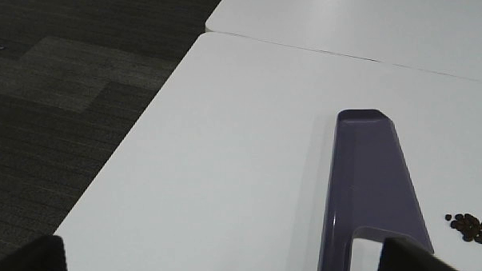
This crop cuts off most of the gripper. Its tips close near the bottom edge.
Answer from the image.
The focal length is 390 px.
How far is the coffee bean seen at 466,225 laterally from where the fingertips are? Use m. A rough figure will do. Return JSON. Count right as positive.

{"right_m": 0.27}

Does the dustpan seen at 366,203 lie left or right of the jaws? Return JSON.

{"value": "right"}

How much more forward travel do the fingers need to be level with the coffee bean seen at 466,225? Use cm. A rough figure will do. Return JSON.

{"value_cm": 28}

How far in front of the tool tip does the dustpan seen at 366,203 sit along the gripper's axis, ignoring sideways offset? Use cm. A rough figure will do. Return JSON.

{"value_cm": 30}

